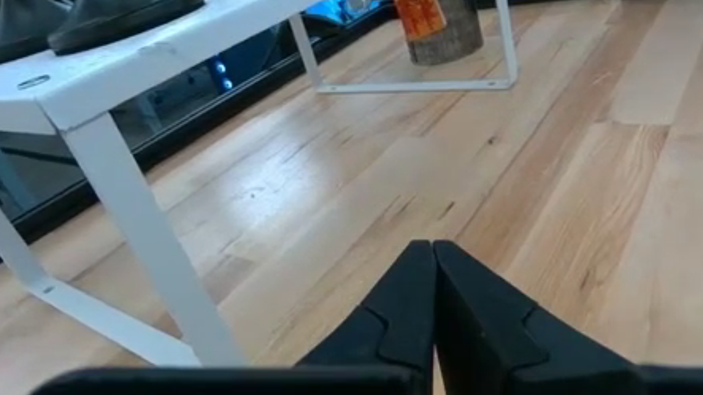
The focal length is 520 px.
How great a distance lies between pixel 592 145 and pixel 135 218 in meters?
0.26

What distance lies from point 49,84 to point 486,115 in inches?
12.14

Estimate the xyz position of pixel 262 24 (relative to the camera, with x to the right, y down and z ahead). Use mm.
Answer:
(-34, -66, 197)

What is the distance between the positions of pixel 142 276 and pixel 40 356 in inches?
2.67

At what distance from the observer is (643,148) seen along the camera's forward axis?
0.959 feet

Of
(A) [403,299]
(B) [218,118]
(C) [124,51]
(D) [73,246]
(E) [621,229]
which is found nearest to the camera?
(A) [403,299]

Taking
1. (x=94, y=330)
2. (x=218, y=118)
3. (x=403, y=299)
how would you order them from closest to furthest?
(x=403, y=299), (x=94, y=330), (x=218, y=118)

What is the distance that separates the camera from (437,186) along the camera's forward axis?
32.7cm

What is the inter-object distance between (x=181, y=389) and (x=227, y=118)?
1.871 ft

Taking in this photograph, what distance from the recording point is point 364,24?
74.2 cm

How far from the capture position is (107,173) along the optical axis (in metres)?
0.17

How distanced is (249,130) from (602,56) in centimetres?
33.9

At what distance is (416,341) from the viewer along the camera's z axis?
6.5 centimetres

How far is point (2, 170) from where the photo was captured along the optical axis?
3.02 m

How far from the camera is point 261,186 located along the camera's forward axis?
404 millimetres

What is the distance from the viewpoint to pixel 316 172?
1.305ft

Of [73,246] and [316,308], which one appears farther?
[73,246]

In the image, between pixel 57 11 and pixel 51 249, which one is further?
pixel 51 249

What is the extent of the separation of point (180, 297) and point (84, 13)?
13.4cm

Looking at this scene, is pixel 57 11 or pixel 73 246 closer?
pixel 57 11

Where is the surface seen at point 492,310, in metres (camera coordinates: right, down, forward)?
(0.020, 0.016, 0.073)

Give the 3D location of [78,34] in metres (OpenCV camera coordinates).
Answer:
(-0.117, -0.070, 0.226)

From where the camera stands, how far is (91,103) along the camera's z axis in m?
0.16
